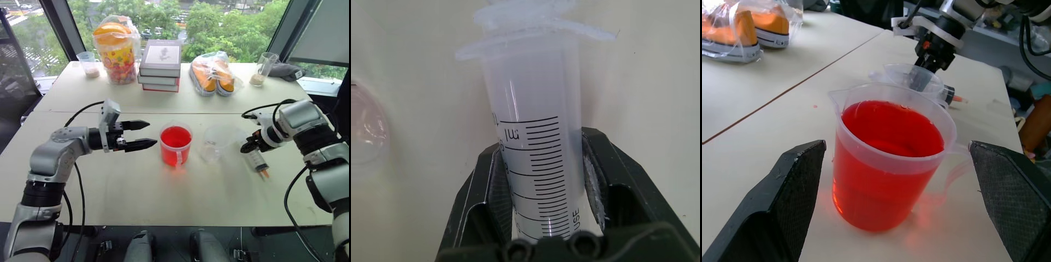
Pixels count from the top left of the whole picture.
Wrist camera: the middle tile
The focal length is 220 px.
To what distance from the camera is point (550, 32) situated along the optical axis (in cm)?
6.8

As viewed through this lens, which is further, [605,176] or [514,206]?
[514,206]

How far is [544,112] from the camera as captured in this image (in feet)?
0.24

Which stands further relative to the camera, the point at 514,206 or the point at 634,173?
the point at 514,206

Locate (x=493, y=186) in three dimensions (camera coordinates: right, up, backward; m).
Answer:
(-0.009, -0.018, -0.068)

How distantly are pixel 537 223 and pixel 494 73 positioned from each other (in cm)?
6.1

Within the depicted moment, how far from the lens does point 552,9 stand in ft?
0.26

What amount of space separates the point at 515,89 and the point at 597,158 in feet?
0.11

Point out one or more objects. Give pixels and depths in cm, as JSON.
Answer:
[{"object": "syringe", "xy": [534, 158], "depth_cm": 7.7}]

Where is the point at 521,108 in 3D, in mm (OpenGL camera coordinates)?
(0, 8, -73)

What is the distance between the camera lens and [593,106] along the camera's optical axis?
0.10 metres

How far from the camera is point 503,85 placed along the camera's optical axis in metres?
0.07

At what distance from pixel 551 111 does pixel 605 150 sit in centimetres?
2.2

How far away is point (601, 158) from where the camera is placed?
0.222 feet

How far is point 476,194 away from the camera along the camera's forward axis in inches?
2.57

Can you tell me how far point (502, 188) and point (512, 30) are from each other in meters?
0.06

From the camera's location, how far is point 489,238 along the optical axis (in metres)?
0.07
